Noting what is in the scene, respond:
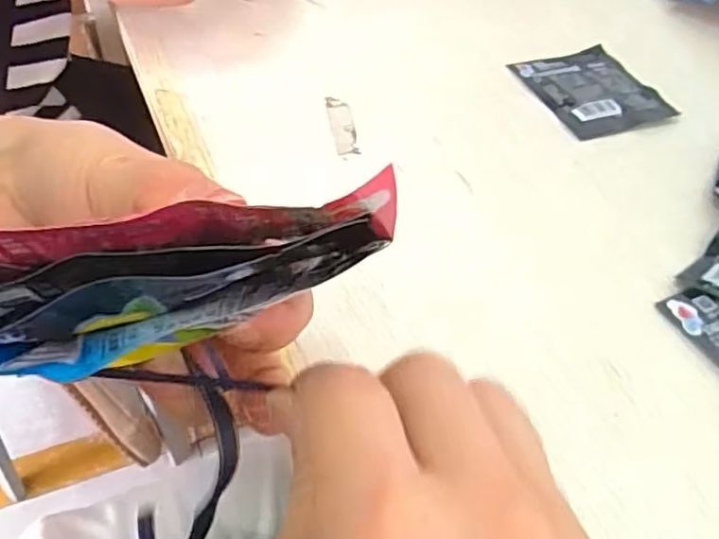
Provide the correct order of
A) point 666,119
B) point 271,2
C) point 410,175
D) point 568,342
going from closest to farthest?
point 568,342 < point 410,175 < point 666,119 < point 271,2

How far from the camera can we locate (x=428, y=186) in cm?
42.0

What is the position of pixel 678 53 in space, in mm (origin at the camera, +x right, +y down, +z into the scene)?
(274, -186, 561)

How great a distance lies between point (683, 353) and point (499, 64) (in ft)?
0.933

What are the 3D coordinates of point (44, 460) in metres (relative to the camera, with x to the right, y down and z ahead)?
(-0.491, 0.298, 1.020)

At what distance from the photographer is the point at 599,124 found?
468 mm

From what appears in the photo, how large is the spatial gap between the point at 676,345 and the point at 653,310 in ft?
0.077

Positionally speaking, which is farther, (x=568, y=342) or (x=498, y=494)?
(x=568, y=342)

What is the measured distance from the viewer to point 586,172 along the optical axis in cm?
43.4

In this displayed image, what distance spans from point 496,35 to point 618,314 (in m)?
0.303

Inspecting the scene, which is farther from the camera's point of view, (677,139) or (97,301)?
(677,139)

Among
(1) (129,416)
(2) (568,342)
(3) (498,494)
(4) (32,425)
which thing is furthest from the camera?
(4) (32,425)

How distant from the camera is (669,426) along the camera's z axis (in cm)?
30.2

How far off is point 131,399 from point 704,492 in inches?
31.57

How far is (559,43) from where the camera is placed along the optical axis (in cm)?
55.3

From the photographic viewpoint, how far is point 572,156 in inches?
17.60

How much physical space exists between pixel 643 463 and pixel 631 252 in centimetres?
13.8

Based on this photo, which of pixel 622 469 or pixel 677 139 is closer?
pixel 622 469

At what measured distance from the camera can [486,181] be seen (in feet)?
1.391

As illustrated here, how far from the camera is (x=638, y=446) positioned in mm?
294

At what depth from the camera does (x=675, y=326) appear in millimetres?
346

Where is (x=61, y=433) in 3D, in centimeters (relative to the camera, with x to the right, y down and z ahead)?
(-49.0, 26.9, 107.3)

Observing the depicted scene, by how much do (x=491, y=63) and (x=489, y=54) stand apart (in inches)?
0.67
